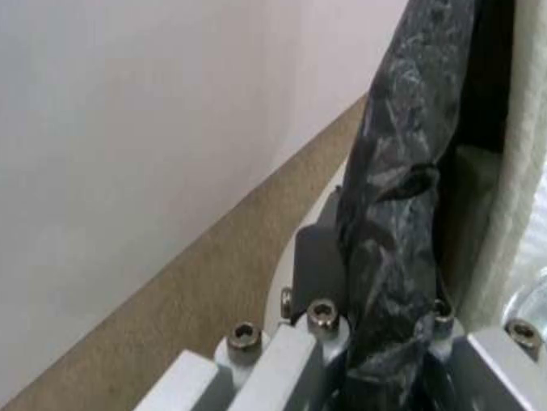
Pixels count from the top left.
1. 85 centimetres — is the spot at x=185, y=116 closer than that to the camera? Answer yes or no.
Yes
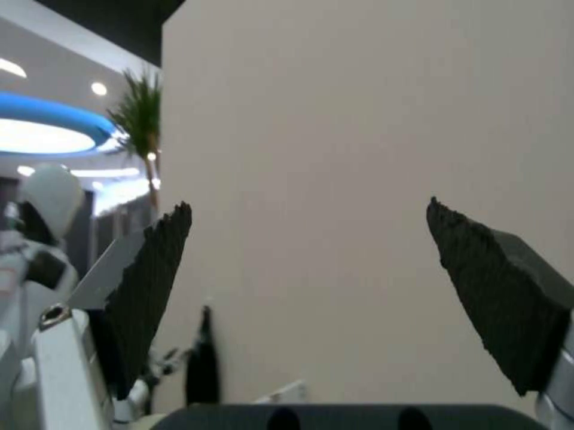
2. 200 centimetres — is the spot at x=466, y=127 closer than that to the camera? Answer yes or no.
Yes
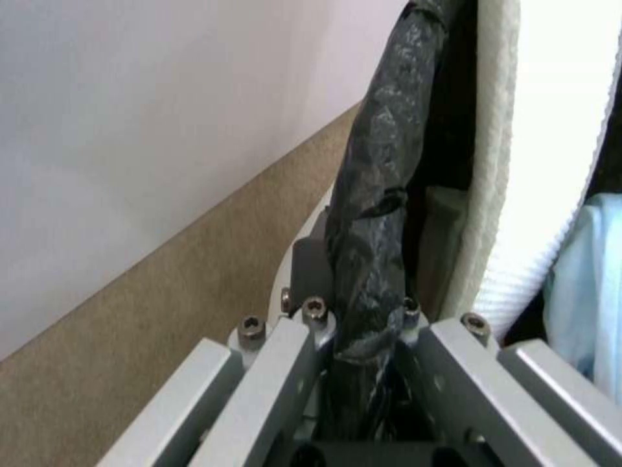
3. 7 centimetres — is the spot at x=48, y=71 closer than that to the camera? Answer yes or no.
No
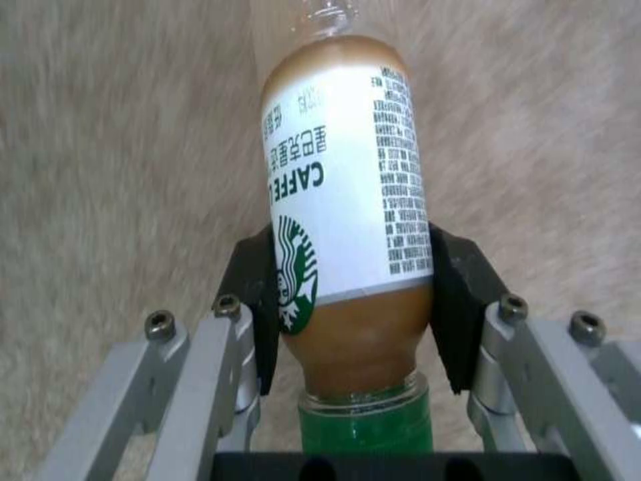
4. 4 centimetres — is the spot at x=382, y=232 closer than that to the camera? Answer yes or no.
No
